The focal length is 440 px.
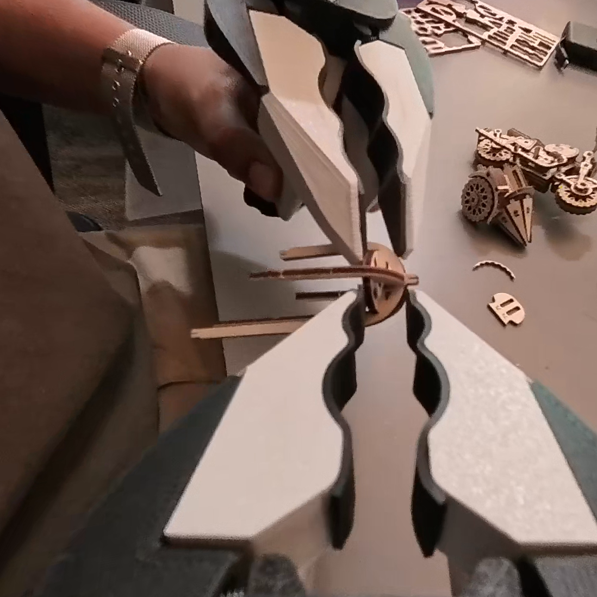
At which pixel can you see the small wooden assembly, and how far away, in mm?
(376, 282), 147 mm

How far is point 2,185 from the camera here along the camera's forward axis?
0.744 feet

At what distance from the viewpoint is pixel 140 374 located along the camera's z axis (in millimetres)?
261

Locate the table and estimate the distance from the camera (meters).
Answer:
[571, 375], 0.263 meters

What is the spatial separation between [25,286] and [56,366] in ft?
0.119

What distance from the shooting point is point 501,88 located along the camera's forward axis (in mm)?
453

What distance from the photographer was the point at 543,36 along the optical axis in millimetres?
513

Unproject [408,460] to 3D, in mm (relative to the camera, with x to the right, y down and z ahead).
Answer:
(66, 94, 236)

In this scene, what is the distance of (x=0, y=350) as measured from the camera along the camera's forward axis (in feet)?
0.655

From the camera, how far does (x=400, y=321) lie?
11.37 inches

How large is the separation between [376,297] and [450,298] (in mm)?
174

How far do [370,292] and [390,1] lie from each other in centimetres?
14.2

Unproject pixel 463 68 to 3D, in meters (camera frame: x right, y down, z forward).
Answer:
(0.187, -0.248, 0.471)

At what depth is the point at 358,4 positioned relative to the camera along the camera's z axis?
0.626 feet

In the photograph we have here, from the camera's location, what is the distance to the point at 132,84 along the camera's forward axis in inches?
10.69
